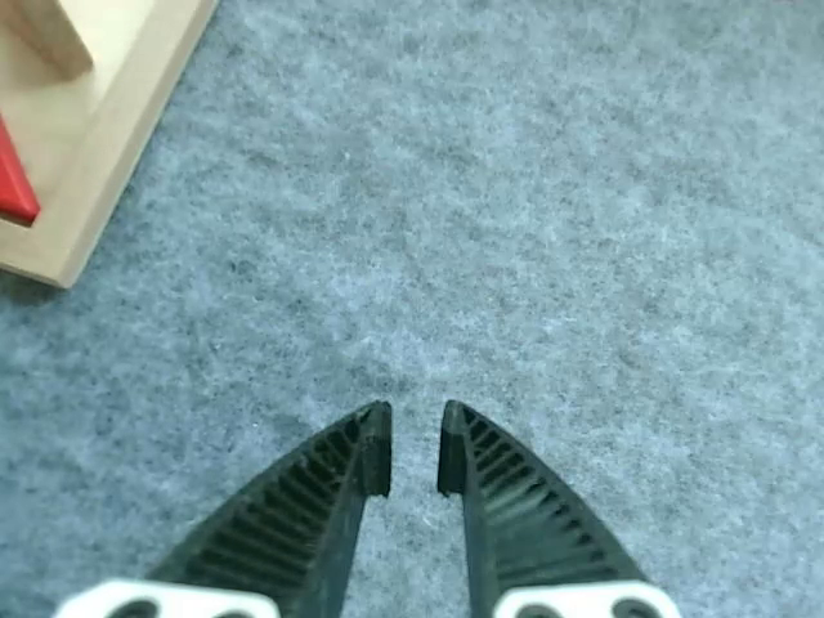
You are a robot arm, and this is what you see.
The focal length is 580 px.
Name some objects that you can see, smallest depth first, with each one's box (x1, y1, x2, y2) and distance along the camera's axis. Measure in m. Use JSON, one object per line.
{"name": "red block", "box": [0, 117, 40, 224], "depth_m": 0.131}
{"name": "wooden block", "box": [0, 0, 93, 79], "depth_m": 0.134}
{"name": "wooden block", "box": [0, 0, 218, 287], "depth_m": 0.141}

